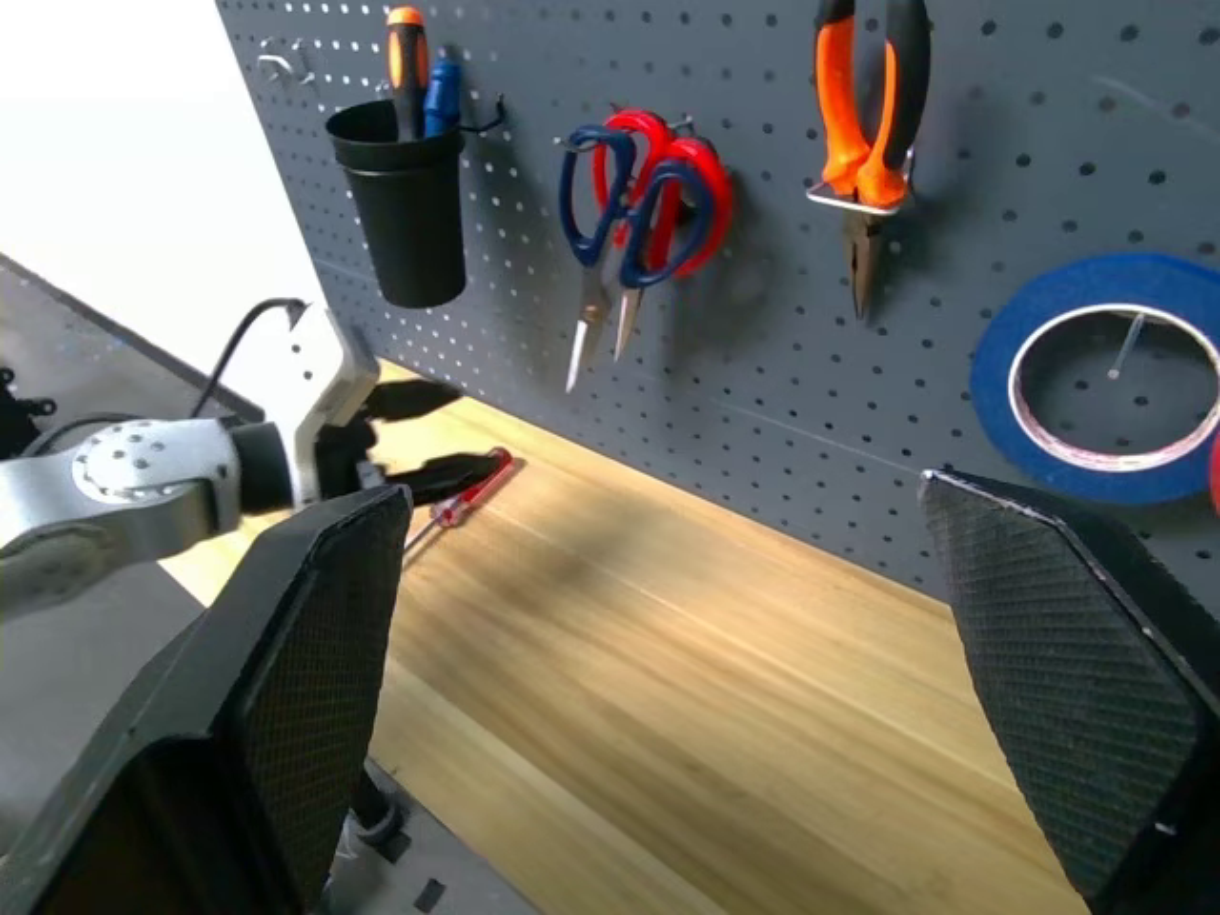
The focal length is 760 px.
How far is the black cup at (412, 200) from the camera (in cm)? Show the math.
True size ≈ 6.6 cm
Endpoints: (361, 218), (458, 185)
Apparent size = √((458 − 361)² + (218 − 185)²) = 102 px
Distance = focal length × true size / apparent size = 760 × 6.6 / 102 = 49.2 cm
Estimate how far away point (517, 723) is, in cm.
46.2
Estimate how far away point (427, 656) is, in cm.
50.9
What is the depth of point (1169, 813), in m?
0.061
